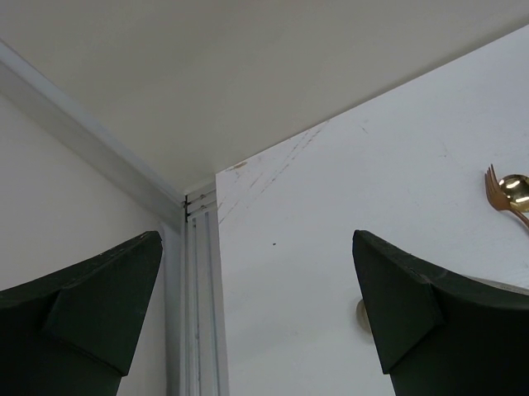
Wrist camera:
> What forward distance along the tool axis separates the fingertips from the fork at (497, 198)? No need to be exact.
approx. 16 centimetres
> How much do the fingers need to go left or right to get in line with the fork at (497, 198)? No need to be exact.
right 28 centimetres
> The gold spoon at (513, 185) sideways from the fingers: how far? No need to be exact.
right 29 centimetres
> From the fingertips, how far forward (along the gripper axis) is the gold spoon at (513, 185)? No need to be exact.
approx. 16 centimetres
